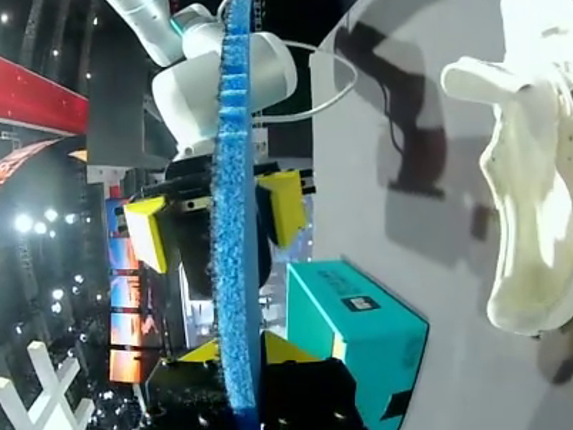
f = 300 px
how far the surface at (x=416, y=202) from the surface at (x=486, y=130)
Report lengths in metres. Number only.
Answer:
0.176
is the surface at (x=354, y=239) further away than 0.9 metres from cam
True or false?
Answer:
false
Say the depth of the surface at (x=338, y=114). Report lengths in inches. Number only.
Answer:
29.0
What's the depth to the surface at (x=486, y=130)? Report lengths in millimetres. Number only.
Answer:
282
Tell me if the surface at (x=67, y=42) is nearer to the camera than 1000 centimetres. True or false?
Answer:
true
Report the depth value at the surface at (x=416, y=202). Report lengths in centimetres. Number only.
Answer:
43.7
